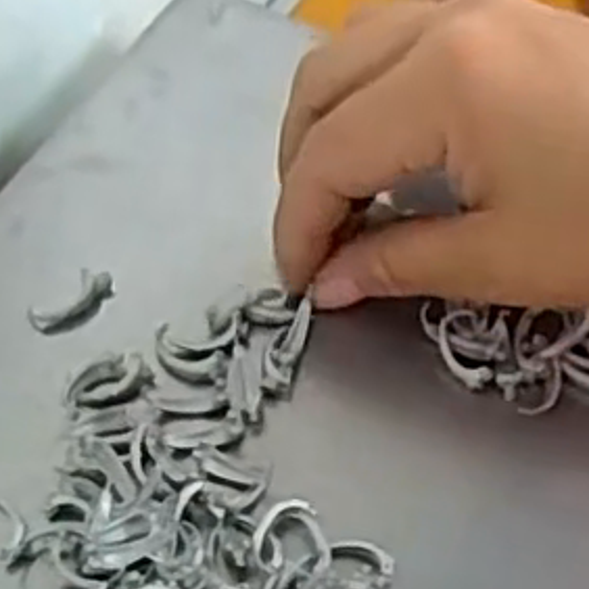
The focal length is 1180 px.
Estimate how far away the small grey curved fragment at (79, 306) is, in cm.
31.6
